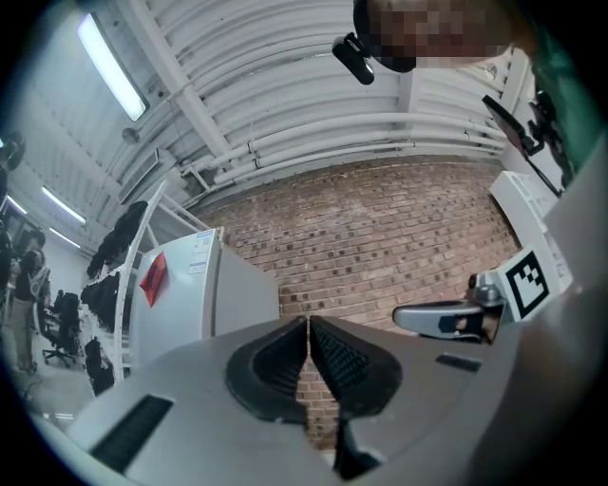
Q: Depth of the surface at (351, 207) from the viewer?
A: 105.6 centimetres.
Q: Depth of the surface at (364, 244) from the viewer?
A: 90.9 centimetres.
Q: Depth of the surface at (386, 151) from the viewer?
A: 126.9 centimetres.
Q: Depth of the surface at (198, 192) from the viewer?
A: 139.1 centimetres.
Q: Depth of the surface at (363, 312) from the viewer?
A: 73.5 centimetres.
